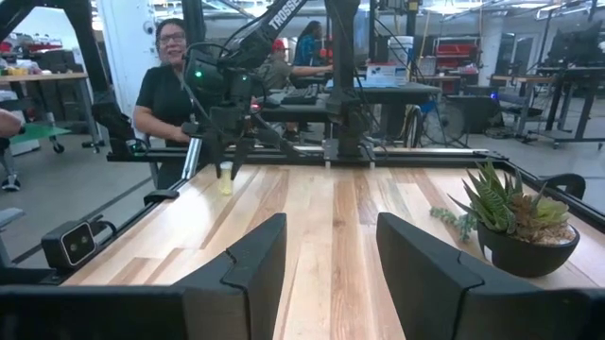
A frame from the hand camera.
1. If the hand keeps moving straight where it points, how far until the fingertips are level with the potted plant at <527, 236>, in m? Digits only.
0.206
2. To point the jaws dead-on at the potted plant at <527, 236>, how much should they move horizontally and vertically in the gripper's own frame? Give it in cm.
24.7 to the right, 13.6 down
